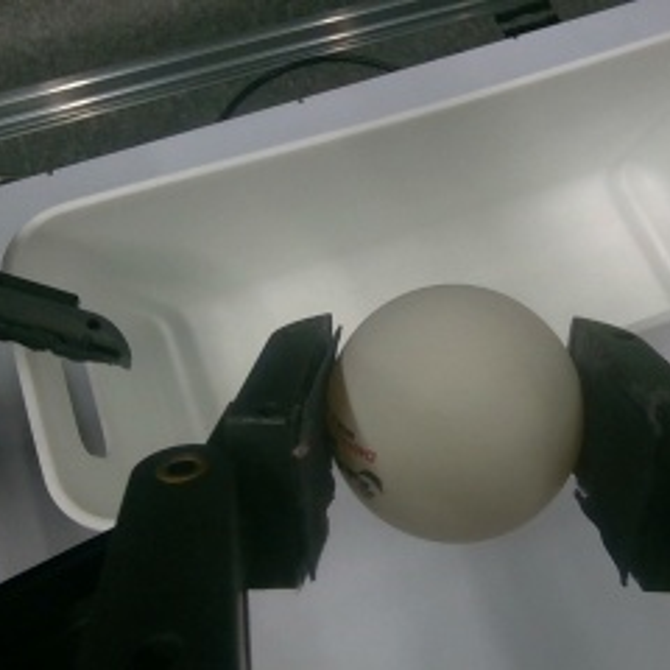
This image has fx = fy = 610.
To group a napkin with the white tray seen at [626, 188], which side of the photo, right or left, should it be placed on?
right
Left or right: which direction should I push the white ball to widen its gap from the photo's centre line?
right
